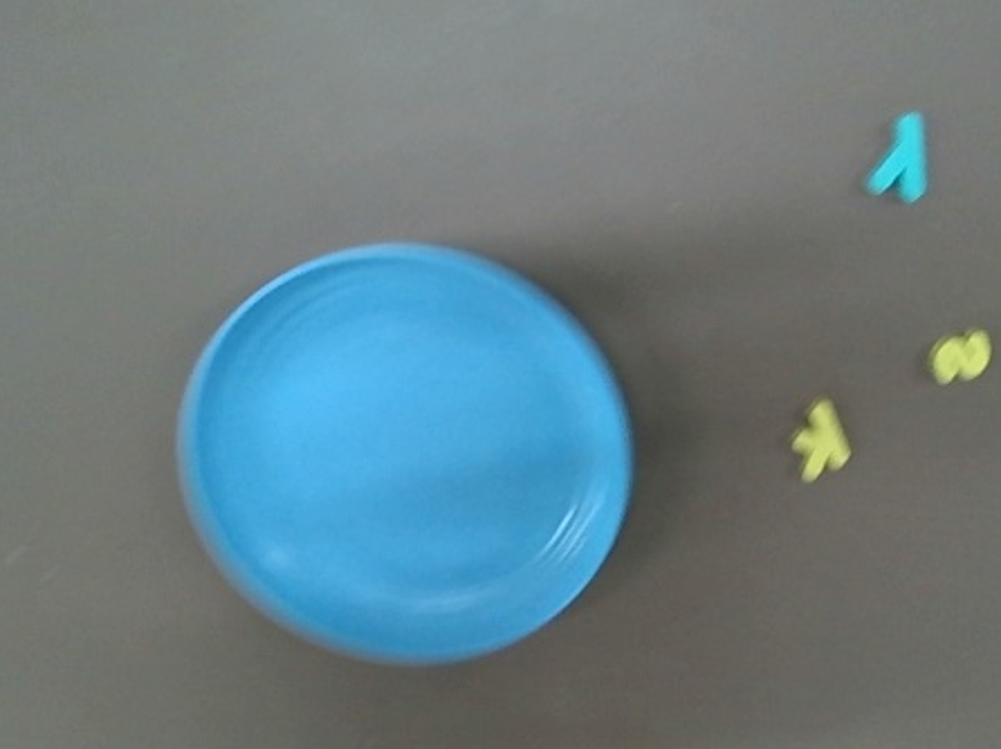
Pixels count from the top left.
Q: Can you estimate how wide the blue plate actually is?
A: 19.5 cm
